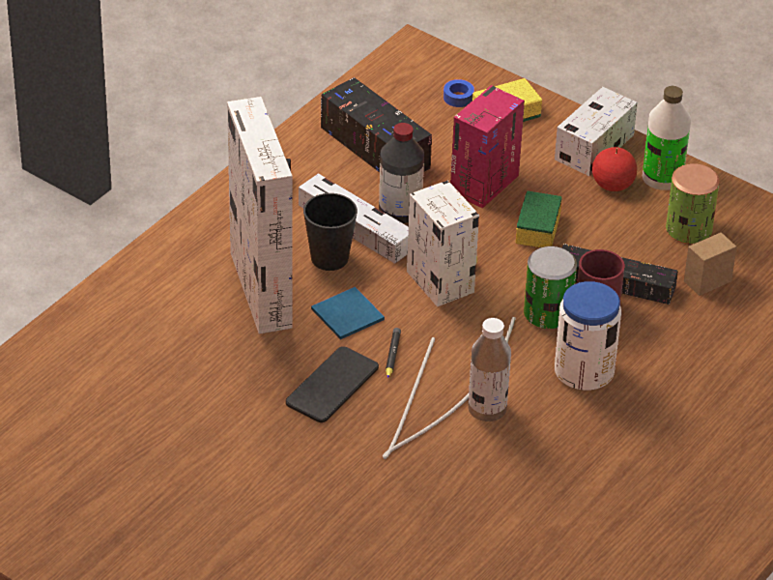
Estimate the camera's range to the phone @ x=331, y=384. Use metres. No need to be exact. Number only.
3.8
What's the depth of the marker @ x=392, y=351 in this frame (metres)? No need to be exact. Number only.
3.9
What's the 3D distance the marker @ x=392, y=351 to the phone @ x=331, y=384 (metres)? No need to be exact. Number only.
0.1
